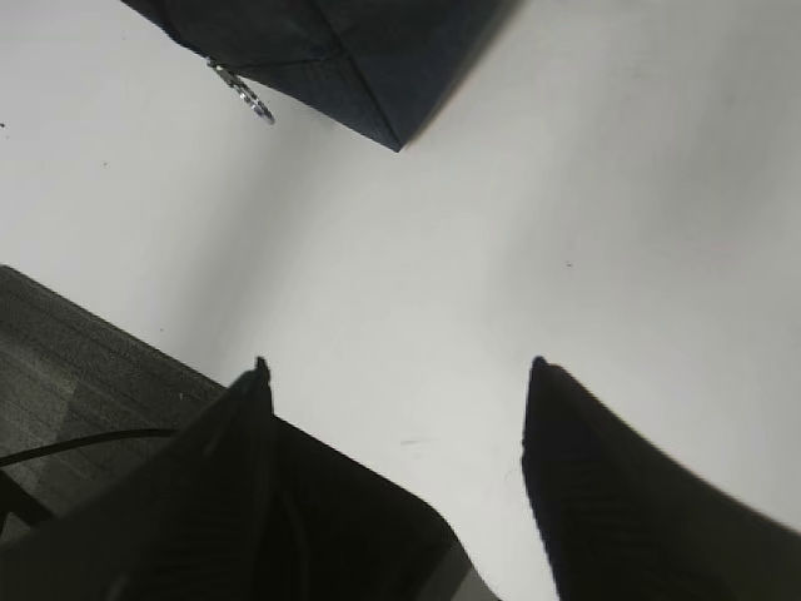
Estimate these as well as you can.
how much sideways and how much vertical for the gripper to target the bag near x=373, y=63
=> left: 0.7 centimetres and up: 4.8 centimetres
How much does the wrist need to advance for the fingertips to be even with the bag near x=373, y=63?
=> approximately 17.4 centimetres
